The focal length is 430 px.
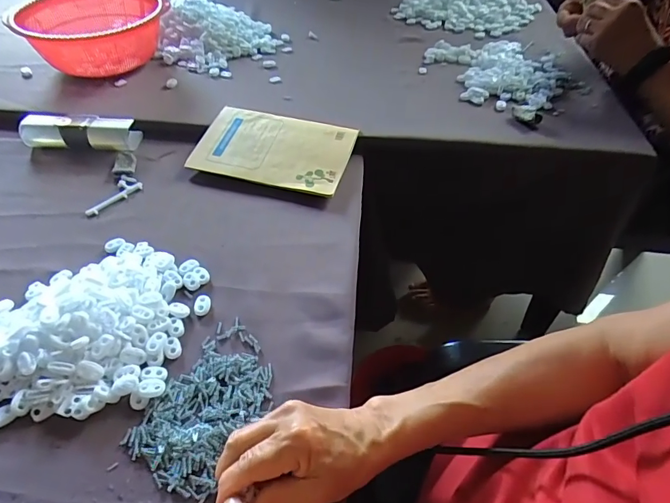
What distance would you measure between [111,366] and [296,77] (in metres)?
0.617

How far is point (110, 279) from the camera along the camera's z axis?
1.395 feet

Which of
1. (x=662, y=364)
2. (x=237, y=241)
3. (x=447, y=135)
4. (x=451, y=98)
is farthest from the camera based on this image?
(x=451, y=98)

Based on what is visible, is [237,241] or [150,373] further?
[237,241]

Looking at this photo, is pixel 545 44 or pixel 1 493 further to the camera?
pixel 545 44

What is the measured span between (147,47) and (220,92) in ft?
0.556

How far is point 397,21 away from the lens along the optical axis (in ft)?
3.242

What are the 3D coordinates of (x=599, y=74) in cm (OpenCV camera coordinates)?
(46.1, -30.8, 75.4)

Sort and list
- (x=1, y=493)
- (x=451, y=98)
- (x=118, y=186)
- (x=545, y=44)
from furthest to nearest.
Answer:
(x=545, y=44) > (x=451, y=98) > (x=118, y=186) > (x=1, y=493)

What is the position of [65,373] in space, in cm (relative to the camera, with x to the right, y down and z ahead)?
(-23.4, 10.6, 36.8)

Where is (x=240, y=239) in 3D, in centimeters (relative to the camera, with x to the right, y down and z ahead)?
(-11.3, -1.4, 51.0)

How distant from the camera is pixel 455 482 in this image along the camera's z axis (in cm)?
36.5

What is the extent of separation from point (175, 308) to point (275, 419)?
0.599 ft

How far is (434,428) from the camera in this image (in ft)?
1.061

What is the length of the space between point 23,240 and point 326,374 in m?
0.394

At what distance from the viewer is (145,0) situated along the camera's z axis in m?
0.803

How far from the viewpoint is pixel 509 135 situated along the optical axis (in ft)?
2.056

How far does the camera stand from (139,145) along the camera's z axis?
0.630 m

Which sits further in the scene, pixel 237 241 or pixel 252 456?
pixel 237 241

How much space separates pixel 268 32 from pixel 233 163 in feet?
1.489

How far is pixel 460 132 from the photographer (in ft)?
2.089

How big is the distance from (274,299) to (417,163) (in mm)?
334

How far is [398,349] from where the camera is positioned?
0.966 meters
